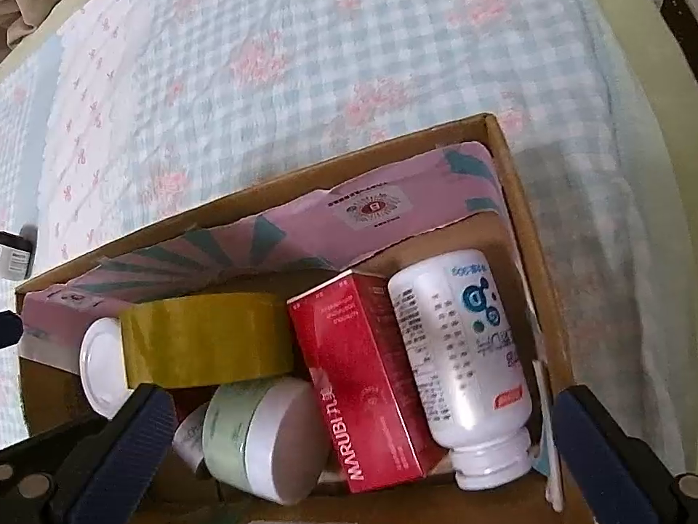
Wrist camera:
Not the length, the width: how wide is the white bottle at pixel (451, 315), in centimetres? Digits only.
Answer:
5
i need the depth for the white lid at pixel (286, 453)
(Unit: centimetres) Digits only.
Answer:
19
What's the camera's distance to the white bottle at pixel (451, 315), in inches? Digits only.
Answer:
7
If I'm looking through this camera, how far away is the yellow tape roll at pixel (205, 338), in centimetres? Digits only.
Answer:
20
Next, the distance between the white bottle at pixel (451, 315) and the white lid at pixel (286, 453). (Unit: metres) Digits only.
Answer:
0.10
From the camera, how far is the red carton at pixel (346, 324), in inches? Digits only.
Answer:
8
